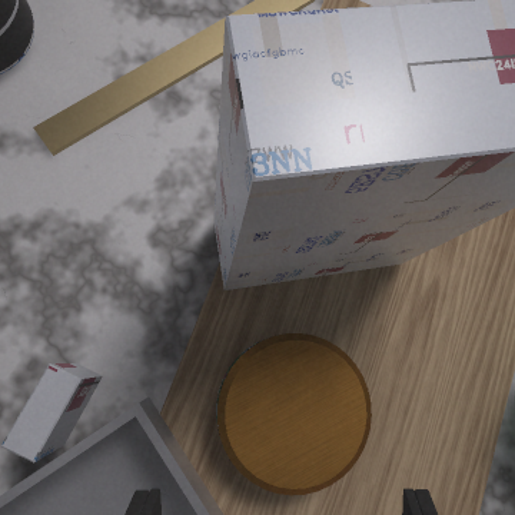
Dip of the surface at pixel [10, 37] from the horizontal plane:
90 deg
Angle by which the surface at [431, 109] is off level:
0 deg
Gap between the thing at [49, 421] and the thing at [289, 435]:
67 mm
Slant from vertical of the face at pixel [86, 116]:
90 deg
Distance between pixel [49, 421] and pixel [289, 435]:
119 mm
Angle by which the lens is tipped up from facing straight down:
12 deg
